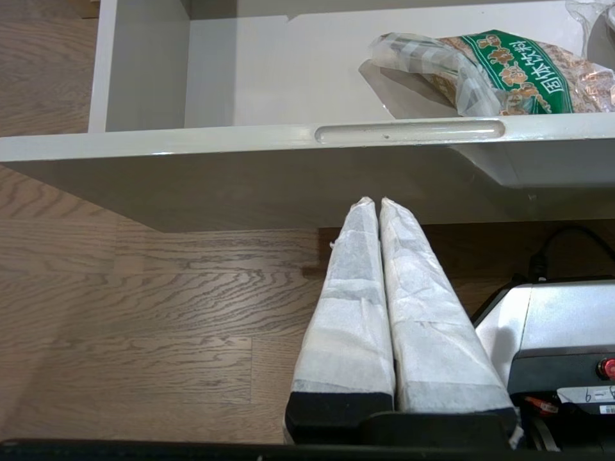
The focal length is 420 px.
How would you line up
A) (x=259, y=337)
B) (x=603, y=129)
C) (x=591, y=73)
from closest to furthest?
(x=603, y=129)
(x=591, y=73)
(x=259, y=337)

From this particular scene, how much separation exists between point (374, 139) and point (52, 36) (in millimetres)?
1132

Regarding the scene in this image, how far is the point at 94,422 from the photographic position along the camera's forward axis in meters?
0.850

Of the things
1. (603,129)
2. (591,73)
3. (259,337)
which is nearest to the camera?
(603,129)

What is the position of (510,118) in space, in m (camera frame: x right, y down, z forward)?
(0.130, -0.071, 0.257)

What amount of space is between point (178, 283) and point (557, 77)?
2.497 ft

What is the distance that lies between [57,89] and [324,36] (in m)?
0.808

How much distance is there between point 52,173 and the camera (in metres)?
0.315

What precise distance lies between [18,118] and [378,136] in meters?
1.074

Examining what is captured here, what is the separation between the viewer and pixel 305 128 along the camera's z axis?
0.271 meters

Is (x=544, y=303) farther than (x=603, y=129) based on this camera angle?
Yes

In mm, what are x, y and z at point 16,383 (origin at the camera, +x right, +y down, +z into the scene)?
(-591, 313, 890)

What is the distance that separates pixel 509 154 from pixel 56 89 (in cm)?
109.7

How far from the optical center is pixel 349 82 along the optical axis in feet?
1.661

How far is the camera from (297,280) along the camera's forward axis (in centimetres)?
86.0

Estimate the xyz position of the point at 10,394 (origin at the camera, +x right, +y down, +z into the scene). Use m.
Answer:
(-0.600, 0.334, 0.887)

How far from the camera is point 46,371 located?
887 millimetres

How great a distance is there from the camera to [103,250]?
930 millimetres

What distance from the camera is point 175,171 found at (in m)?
0.310

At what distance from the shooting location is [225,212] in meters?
0.419

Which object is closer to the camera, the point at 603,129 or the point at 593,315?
the point at 603,129

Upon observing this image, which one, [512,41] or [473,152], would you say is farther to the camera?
[512,41]

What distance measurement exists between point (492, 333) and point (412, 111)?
324 millimetres
